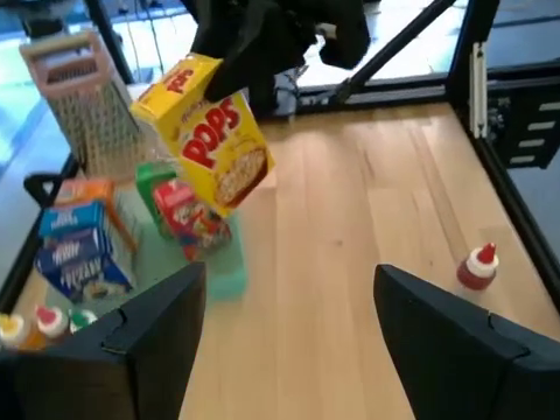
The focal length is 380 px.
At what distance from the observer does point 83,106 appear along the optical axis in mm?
568

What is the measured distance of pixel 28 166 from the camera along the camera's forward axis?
205.6 cm

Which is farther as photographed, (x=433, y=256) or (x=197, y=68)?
(x=433, y=256)

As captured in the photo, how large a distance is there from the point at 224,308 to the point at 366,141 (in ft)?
1.28

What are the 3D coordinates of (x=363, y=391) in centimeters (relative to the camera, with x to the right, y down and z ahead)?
(9.1, 19.9, 41.7)

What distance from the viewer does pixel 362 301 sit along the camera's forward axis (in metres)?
0.49

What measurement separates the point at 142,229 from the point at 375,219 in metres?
0.36

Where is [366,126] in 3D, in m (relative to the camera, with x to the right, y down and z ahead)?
(0.159, -0.154, 0.712)

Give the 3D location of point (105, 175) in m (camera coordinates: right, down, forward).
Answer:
(-0.314, -0.062, 0.658)

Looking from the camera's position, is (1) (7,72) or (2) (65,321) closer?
(2) (65,321)

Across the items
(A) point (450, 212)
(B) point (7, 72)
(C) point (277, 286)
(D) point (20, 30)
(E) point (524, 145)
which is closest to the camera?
(C) point (277, 286)

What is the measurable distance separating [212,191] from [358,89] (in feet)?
1.76

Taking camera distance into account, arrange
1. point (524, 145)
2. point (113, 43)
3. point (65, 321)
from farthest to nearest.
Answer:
point (113, 43) > point (524, 145) > point (65, 321)

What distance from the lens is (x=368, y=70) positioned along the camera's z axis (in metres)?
0.69

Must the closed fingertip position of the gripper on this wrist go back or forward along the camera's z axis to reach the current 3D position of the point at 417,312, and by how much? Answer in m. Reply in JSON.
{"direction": "back", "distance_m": 0.025}

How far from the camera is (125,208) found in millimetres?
527

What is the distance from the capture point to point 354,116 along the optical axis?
737 millimetres

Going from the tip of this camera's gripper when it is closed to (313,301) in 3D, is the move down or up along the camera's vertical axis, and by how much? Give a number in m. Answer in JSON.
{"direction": "down", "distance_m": 0.098}

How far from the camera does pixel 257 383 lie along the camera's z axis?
429 mm

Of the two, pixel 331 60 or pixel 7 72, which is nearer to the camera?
pixel 331 60

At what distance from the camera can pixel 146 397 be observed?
0.06 metres

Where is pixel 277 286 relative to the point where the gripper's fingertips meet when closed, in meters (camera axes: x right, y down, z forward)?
(-0.007, 0.083, 0.399)

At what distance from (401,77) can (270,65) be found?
56.5cm

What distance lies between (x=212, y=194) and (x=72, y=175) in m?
0.49

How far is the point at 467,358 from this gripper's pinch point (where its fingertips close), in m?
0.05

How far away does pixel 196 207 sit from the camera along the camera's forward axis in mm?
478

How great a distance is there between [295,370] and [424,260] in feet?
0.74
